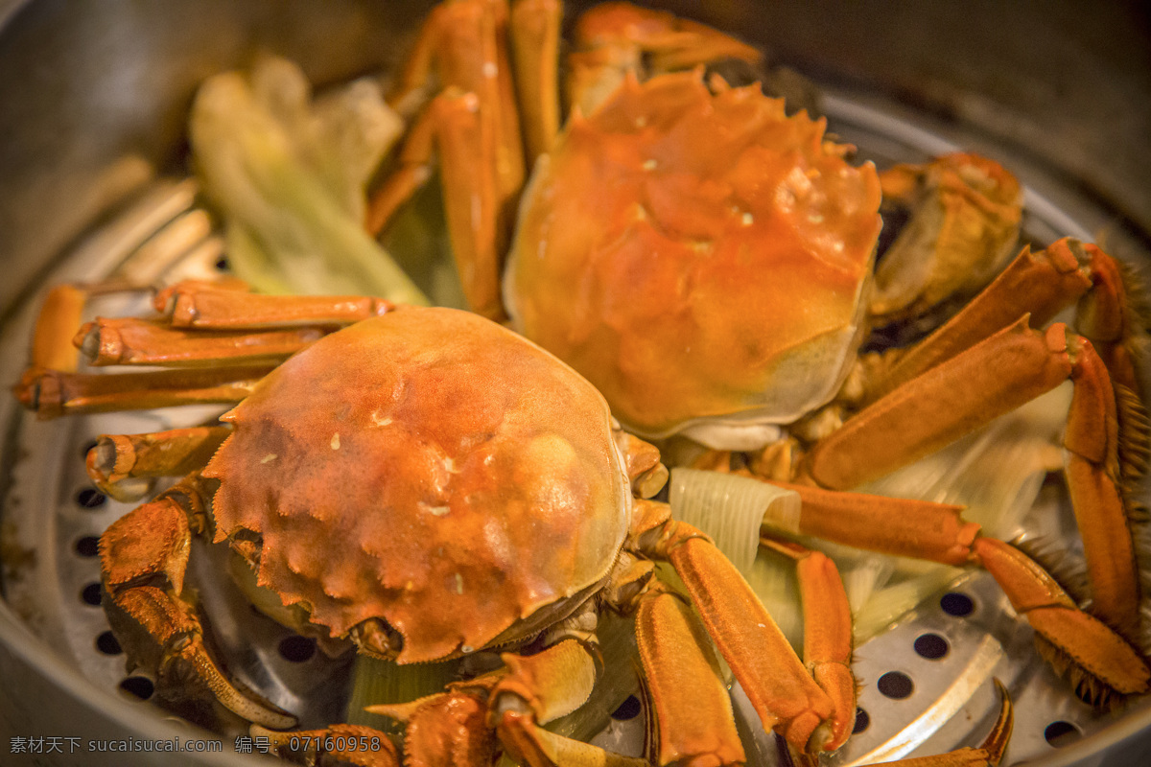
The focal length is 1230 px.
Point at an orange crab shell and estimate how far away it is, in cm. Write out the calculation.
Location: (426, 480)
Opposite edges: (208, 467), (626, 495)
Span in pixels = √((626 − 208)² + (495 − 467)²) = 419 px
True span ≈ 6.3 cm
Depth = focal length × true span ÷ span in pixels = 1230 × 6.3 ÷ 419 = 18.5 cm
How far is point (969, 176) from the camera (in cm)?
24.3
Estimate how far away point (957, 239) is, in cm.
23.9
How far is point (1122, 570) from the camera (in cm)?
20.3
